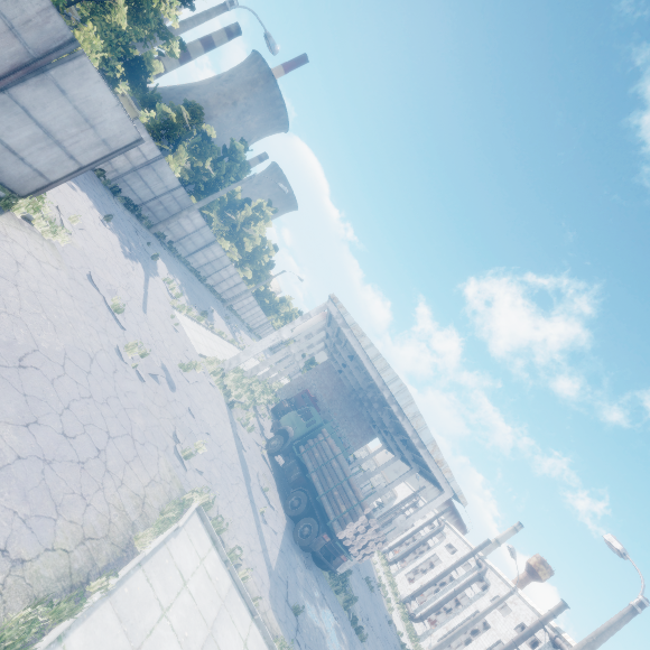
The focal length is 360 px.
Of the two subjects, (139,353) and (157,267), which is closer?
(139,353)

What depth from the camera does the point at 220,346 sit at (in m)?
26.5

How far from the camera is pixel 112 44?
1046cm

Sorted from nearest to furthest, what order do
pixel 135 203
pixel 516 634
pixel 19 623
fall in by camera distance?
pixel 19 623
pixel 135 203
pixel 516 634

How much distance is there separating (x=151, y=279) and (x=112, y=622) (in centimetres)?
1648

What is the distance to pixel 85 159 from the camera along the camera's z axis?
10.4 metres

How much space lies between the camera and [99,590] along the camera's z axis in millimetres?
5057

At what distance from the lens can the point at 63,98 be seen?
873cm

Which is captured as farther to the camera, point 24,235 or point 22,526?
point 24,235

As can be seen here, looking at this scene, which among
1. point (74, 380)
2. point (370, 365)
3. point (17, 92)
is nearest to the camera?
point (74, 380)

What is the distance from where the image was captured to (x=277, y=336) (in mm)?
21745

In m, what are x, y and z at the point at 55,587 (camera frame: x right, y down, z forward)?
(-3.53, 3.45, 4.63)

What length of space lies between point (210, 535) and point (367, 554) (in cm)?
1028

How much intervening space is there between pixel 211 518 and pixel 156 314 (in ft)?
31.8

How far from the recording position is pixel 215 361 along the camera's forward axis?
66.3ft

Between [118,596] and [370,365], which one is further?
[370,365]

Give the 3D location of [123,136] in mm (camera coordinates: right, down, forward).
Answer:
(-5683, -5320, 10395)

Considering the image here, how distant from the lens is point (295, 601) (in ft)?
38.6

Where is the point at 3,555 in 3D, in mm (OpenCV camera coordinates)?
(-3877, 2788, 4293)

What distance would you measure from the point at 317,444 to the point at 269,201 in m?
31.9

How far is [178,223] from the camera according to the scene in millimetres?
29295

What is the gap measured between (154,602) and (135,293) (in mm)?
11864

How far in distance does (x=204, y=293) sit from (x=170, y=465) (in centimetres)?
2823
